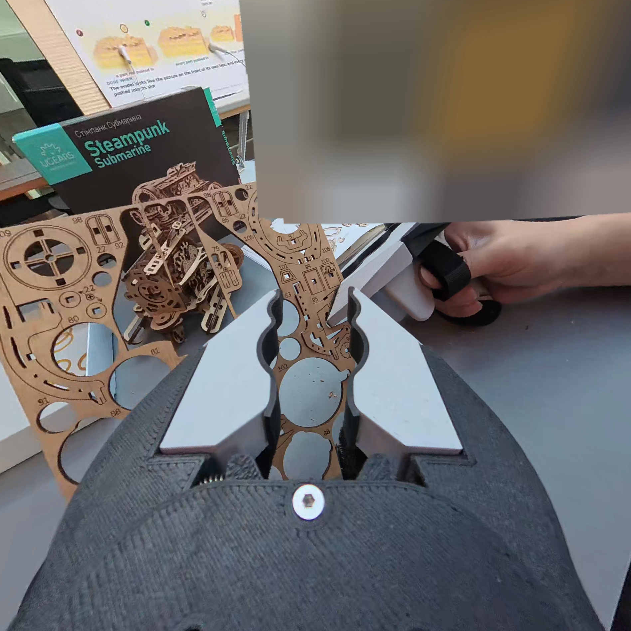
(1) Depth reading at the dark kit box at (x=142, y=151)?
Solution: 11.8 inches
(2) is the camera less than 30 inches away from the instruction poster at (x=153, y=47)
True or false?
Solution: true
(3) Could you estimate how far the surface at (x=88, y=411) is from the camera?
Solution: 4.7 inches
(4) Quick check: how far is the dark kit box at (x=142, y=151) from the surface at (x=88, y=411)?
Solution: 12.0 inches
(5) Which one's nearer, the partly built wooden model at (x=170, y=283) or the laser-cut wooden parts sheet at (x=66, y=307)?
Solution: the laser-cut wooden parts sheet
